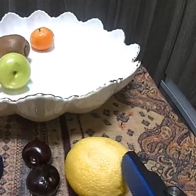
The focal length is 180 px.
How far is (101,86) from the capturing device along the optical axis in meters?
0.159

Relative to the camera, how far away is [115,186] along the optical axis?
118mm

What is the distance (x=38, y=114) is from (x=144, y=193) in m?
0.114

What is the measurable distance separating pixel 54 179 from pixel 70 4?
26.57 inches

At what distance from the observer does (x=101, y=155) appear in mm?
129

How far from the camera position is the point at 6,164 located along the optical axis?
0.154 m

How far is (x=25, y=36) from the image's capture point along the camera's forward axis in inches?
13.02

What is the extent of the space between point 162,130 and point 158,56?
0.309m

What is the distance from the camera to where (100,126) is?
8.54 inches

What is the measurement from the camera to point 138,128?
22.2 cm

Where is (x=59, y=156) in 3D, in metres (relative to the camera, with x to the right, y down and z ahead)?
(-0.037, 0.059, 0.175)

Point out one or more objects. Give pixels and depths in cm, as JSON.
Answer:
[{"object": "lemon", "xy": [95, 170], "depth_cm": 12.2}]

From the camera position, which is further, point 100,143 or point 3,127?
point 3,127

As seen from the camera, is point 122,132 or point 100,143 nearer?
point 100,143

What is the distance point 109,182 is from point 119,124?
11.1 centimetres

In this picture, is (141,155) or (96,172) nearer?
(96,172)

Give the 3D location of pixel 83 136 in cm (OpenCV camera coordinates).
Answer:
(-1.5, 4.3, 20.1)

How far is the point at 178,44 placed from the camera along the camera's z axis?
1.328ft
